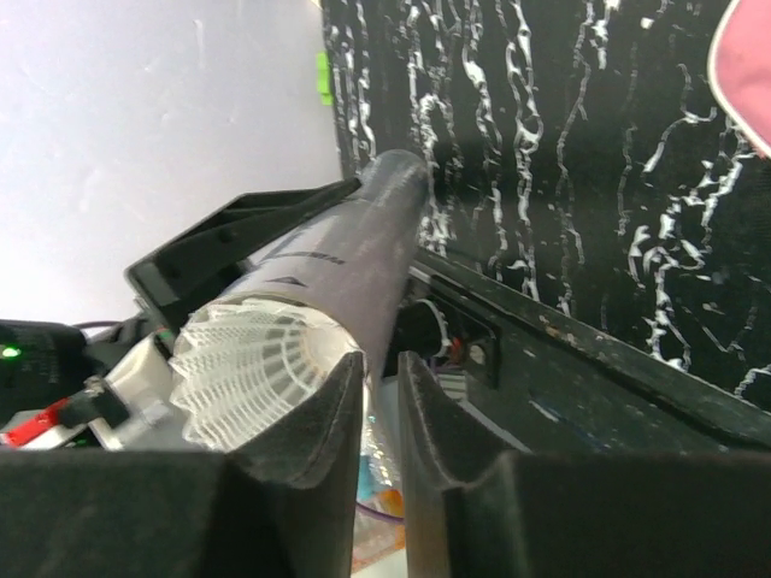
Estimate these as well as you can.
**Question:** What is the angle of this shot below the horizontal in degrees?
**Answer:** around 22°

